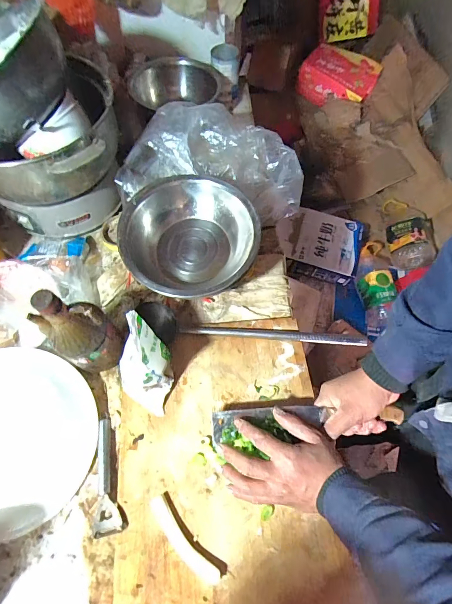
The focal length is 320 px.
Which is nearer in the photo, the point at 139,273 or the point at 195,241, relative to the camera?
the point at 139,273

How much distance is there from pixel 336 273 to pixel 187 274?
3.018 ft

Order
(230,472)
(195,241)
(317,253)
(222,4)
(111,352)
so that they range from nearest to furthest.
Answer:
(230,472) < (111,352) < (195,241) < (222,4) < (317,253)

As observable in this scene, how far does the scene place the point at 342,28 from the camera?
1810 mm

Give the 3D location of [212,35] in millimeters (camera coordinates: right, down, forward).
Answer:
(-36, -710, 863)

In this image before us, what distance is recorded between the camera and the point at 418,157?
4.872 ft

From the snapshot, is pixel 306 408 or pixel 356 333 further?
pixel 356 333

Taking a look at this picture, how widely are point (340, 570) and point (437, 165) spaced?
1610mm

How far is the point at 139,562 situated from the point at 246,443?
0.210m

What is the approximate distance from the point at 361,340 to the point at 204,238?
0.349m

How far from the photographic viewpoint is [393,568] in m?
0.324

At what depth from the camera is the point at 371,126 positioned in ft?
5.150

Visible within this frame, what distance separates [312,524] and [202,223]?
1.757 feet

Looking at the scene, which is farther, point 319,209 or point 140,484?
point 319,209

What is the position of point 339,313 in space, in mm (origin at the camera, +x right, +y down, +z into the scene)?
(481, 50, 1369)

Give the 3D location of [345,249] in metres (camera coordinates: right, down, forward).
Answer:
(0.504, -0.222, 1.364)

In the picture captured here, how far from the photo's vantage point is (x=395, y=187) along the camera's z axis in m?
1.473

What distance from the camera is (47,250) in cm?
63.9

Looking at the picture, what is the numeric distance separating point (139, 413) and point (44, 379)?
16.6cm

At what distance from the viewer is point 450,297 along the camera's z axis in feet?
1.314

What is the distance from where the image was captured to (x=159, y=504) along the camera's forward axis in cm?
46.2

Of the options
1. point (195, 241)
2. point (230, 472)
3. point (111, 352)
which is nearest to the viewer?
point (230, 472)

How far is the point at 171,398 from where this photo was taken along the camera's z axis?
546mm
